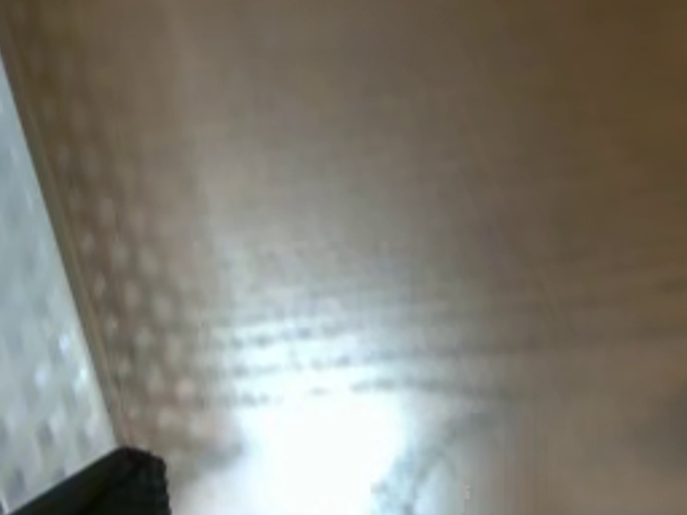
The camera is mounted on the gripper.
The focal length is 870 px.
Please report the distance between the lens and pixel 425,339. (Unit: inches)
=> Roughly 10.5 in.
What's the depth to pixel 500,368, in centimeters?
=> Roughly 26.8 cm.
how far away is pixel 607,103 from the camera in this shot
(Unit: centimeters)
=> Roughly 23.7 cm.
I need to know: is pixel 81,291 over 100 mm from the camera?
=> Yes.
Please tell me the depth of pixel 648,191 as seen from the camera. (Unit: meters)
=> Roughly 0.245 m.
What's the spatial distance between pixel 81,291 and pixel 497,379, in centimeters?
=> Roughly 12.7 cm.
